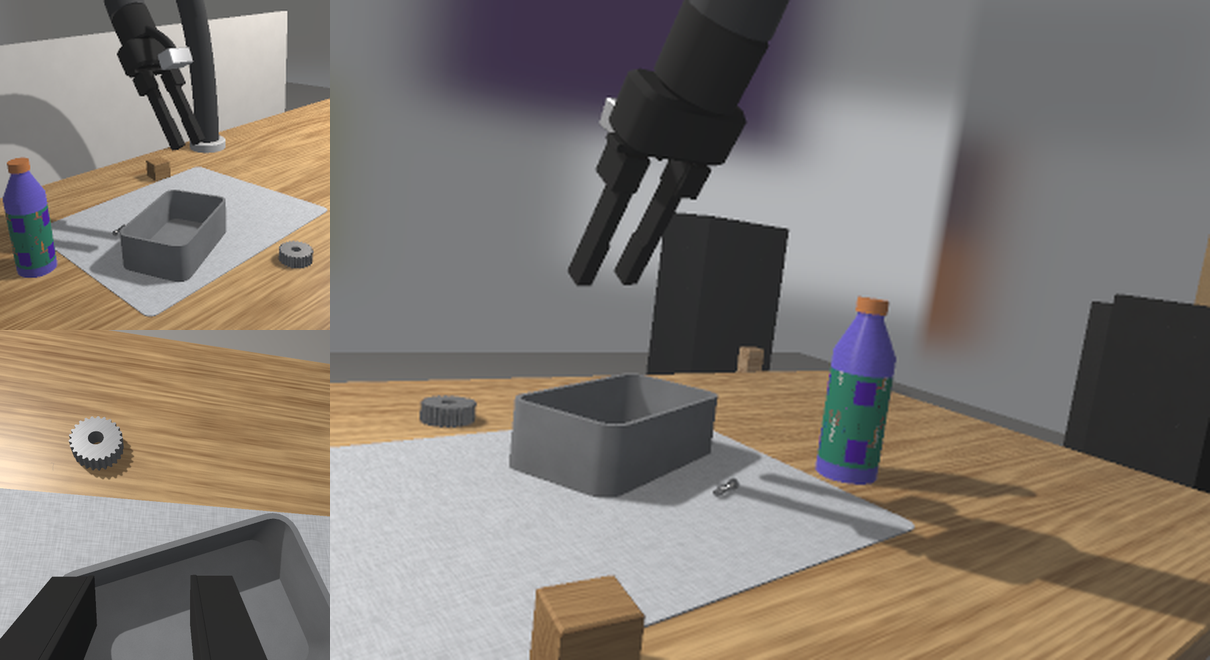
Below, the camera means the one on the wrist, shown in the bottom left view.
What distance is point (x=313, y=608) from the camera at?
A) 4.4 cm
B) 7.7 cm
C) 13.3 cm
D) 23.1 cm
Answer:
D
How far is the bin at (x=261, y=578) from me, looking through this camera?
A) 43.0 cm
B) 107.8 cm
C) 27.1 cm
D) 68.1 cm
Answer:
C
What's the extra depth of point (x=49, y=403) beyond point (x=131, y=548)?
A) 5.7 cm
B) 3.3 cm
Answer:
A
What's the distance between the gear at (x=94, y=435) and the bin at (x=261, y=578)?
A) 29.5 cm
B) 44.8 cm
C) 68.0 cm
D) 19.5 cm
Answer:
D
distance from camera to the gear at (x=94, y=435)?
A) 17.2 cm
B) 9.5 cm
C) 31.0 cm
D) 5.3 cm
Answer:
C
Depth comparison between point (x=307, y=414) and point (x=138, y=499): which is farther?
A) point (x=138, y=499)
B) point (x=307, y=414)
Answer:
B
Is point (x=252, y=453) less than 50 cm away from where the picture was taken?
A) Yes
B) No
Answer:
A
